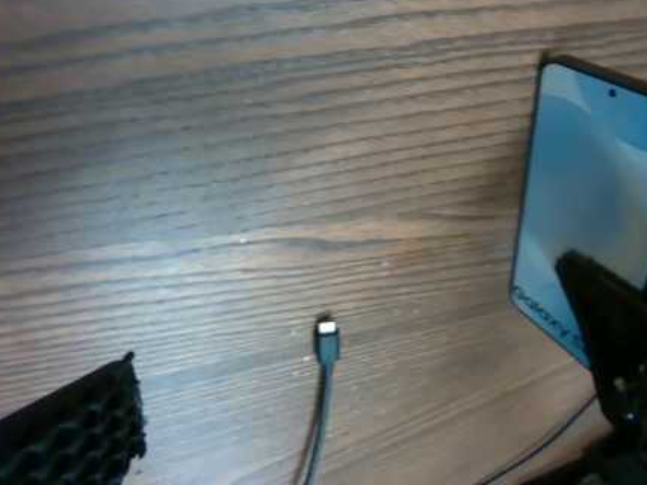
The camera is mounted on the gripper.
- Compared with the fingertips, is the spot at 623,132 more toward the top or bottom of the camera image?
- The spot at 623,132 is nearer the top of the camera image than the fingertips.
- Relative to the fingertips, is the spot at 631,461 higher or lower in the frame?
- In the frame, the spot at 631,461 appears lower than the fingertips.
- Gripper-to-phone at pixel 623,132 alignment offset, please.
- The move is 10.2 centimetres right and 1.5 centimetres up.
